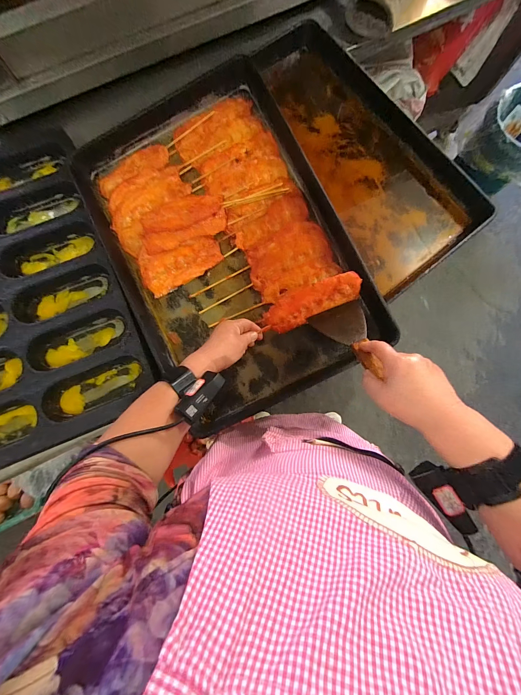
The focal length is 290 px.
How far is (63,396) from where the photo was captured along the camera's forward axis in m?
0.53

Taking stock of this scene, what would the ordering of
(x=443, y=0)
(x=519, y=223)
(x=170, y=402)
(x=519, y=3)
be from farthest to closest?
(x=519, y=223), (x=519, y=3), (x=443, y=0), (x=170, y=402)

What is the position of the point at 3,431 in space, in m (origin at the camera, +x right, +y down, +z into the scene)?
(-0.474, 0.155, 0.533)

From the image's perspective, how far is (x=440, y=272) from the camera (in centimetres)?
137.2

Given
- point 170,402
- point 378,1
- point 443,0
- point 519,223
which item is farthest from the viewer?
point 519,223

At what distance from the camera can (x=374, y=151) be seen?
0.65m

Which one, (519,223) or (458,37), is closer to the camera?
(458,37)

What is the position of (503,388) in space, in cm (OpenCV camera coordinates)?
(112.1, 18.9, 133.0)

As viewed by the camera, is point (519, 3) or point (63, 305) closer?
point (63, 305)

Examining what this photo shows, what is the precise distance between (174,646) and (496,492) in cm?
29.3

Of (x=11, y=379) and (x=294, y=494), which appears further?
(x=11, y=379)

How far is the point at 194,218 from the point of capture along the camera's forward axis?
0.54 m

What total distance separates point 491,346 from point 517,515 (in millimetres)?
1399

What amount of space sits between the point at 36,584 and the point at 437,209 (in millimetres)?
813

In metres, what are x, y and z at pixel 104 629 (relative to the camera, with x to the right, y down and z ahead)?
(-0.083, 0.149, 0.152)

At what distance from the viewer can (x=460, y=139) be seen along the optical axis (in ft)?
4.21

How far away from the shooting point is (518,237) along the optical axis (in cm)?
142.2

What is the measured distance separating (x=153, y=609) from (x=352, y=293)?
46.5 cm

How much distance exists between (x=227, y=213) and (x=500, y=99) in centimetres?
135.7

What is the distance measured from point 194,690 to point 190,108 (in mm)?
789

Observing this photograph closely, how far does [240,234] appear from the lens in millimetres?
557

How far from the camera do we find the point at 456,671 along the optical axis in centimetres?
15.3

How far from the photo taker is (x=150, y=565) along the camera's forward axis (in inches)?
6.82
